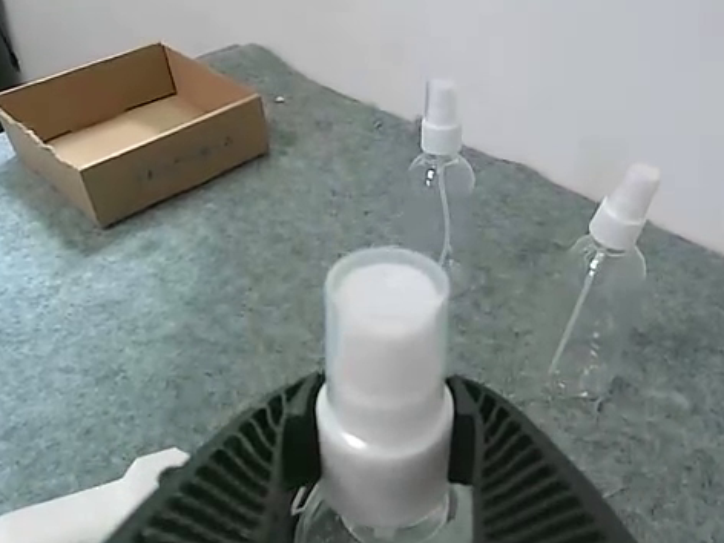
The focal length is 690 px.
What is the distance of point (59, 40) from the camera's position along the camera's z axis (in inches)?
41.36

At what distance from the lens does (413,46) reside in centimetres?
54.4

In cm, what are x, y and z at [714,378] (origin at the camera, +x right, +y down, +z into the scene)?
(18.4, 5.6, 35.6)

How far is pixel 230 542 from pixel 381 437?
27mm

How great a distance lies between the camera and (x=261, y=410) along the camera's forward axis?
11.5 centimetres

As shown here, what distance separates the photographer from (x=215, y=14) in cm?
71.8

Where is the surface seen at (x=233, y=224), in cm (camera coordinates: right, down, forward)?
(-8.6, -3.2, 47.1)

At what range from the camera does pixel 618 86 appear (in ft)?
1.431

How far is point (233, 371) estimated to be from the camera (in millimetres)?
383

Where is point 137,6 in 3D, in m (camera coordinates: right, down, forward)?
(-0.264, -0.312, 0.826)

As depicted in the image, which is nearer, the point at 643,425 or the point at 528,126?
the point at 643,425

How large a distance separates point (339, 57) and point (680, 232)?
0.326m

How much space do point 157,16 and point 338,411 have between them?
0.795 m

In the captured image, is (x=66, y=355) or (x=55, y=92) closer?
(x=66, y=355)

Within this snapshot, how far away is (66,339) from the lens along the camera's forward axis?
41.1 cm

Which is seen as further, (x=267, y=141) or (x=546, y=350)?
(x=267, y=141)

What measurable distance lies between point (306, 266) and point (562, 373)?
0.171 m

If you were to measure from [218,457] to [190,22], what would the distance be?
0.736 meters

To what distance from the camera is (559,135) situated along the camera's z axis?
48.7 cm

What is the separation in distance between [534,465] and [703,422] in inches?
11.09

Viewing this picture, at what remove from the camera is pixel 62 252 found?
0.464 meters
